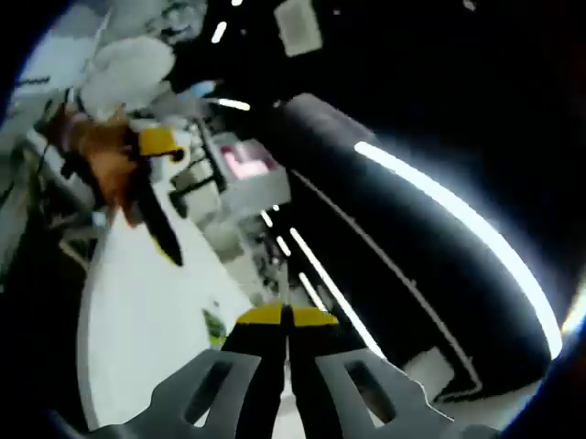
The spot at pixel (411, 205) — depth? I'd say 2.20 metres.
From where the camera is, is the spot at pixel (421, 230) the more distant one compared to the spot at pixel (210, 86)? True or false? true
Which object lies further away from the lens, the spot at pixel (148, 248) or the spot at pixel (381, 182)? It would be the spot at pixel (381, 182).
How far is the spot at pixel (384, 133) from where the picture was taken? Estimated at 2.10 metres.
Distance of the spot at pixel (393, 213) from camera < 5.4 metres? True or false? true
